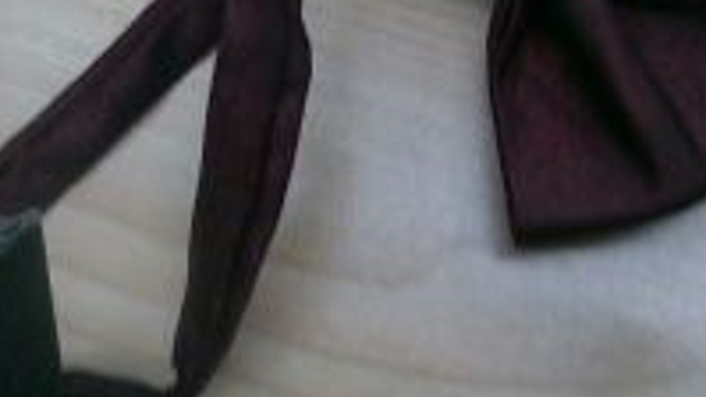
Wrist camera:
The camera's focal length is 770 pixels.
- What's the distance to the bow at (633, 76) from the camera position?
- 126 mm
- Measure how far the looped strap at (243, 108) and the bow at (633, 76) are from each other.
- 67 mm
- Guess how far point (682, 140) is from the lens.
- 125 mm
